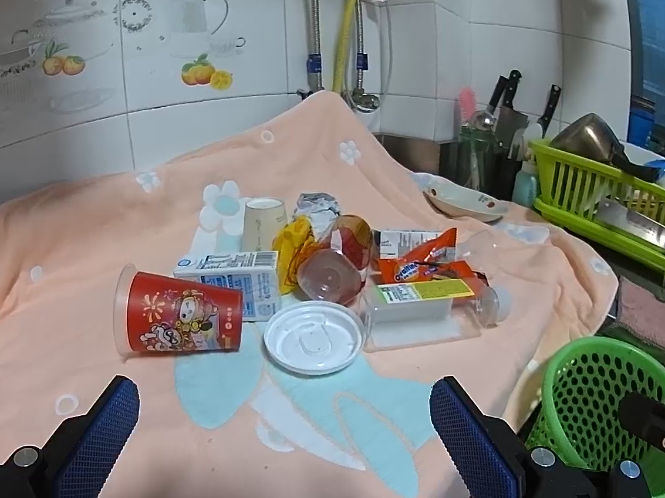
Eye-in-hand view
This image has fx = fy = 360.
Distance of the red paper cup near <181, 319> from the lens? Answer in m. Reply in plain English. The red paper cup near <181, 319> is at a depth of 0.309 m.
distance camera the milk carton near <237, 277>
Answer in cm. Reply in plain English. From the lens, the milk carton near <237, 277> is about 36.2 cm away.
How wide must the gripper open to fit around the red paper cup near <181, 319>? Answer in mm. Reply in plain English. The physical width of the red paper cup near <181, 319> comes out to 70 mm.
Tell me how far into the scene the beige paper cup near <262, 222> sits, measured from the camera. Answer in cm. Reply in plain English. The z-distance from the camera to the beige paper cup near <262, 222> is 46.6 cm.
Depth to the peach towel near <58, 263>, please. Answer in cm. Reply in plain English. In this image, the depth of the peach towel near <58, 263> is roughly 45.0 cm.
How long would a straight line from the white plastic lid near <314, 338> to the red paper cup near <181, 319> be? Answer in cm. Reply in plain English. The Euclidean distance from the white plastic lid near <314, 338> to the red paper cup near <181, 319> measures 13.2 cm.
